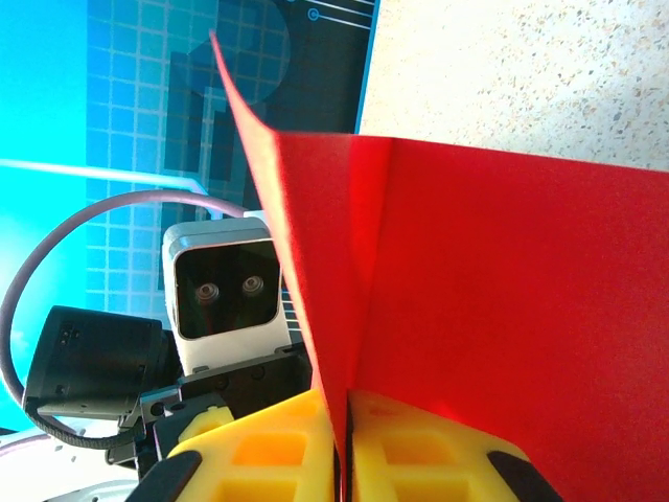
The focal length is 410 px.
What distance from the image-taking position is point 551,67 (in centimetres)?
28.2

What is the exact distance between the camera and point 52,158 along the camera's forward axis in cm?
59.0

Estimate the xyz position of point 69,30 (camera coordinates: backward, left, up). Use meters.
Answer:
(-0.560, 0.368, 0.310)

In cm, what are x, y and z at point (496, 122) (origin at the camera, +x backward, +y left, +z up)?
(-33.5, -13.2, 10.9)

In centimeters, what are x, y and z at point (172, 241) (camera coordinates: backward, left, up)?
(-15.2, 6.1, 0.5)

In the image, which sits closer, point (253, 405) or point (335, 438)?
point (335, 438)

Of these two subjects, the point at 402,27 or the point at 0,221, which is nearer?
the point at 402,27

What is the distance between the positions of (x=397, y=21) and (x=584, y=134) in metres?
0.384

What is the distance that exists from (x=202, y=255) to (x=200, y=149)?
1.793 ft

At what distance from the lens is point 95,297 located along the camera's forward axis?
654mm

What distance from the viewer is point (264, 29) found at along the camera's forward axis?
625 mm

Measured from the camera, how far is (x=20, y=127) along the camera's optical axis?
0.570 meters

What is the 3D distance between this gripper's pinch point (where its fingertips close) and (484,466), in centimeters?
4.1

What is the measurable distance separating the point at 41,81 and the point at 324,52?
412 millimetres

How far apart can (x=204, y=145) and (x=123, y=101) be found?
127mm

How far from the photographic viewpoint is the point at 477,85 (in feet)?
1.191

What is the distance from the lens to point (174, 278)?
0.498 ft

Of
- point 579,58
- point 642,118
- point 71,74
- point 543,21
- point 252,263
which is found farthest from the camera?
point 71,74

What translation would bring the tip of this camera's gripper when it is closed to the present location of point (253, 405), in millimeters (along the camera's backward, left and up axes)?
(-85, 37, -31)

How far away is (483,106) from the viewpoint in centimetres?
35.2

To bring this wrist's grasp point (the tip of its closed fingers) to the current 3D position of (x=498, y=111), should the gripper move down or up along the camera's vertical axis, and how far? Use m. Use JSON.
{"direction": "up", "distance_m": 0.152}

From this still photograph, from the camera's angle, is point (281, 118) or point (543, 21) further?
point (281, 118)

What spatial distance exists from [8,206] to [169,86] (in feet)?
0.959

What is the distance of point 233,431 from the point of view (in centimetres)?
6.9

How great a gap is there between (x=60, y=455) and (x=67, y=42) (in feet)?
1.741

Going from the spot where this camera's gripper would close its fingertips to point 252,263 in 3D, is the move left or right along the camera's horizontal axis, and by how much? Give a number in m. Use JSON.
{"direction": "left", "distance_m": 0.035}

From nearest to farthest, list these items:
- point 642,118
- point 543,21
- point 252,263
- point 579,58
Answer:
point 252,263 < point 642,118 < point 579,58 < point 543,21
